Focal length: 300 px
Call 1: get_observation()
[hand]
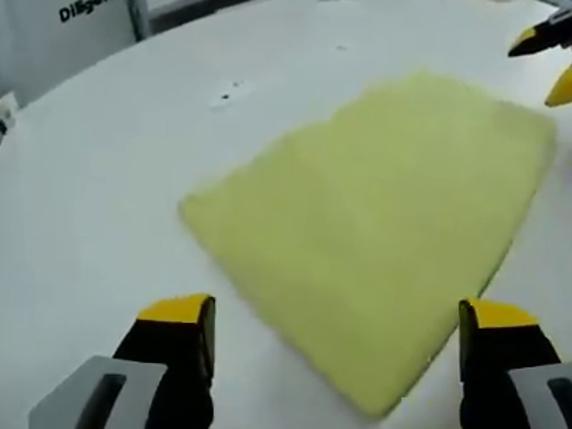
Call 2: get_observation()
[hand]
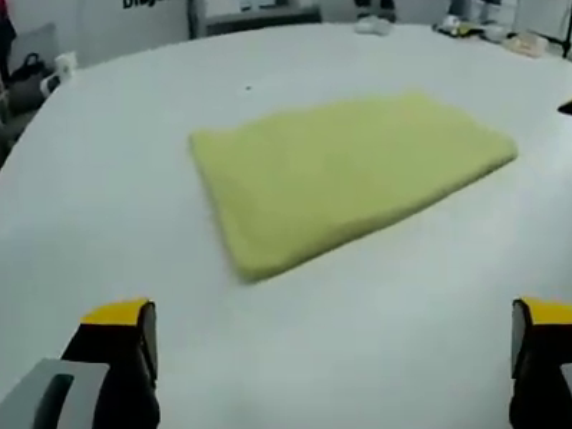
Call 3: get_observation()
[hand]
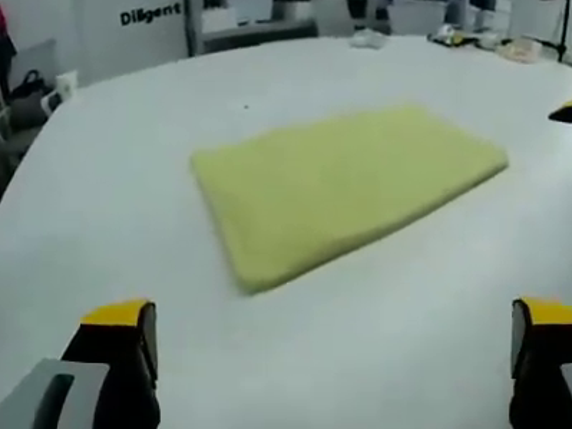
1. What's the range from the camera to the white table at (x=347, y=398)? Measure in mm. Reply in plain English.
It's about 161 mm away.
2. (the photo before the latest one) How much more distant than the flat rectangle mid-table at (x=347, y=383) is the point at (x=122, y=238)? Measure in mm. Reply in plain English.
Close to 91 mm.
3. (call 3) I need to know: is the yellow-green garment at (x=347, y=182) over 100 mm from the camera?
yes
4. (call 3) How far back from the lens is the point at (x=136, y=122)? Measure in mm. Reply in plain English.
It's about 503 mm away.
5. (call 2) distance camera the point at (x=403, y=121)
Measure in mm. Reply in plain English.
Somewhere near 374 mm.
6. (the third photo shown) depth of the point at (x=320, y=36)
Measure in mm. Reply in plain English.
Its depth is about 1884 mm.
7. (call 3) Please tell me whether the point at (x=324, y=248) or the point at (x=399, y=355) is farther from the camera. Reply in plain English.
It would be the point at (x=324, y=248).
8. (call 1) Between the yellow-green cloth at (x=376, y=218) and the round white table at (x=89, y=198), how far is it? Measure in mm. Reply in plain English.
301 mm
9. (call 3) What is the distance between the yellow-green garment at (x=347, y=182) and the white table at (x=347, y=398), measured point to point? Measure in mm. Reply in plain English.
~219 mm
